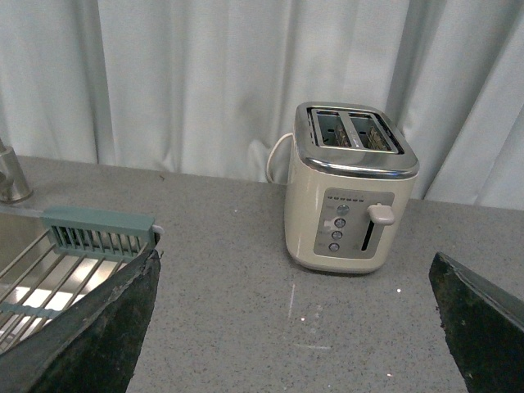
<question>Guess how far the toaster is from the lens.</question>
<answer>37.7 cm.</answer>
<question>left or right of the jaws: the toaster</question>
<answer>Right.</answer>
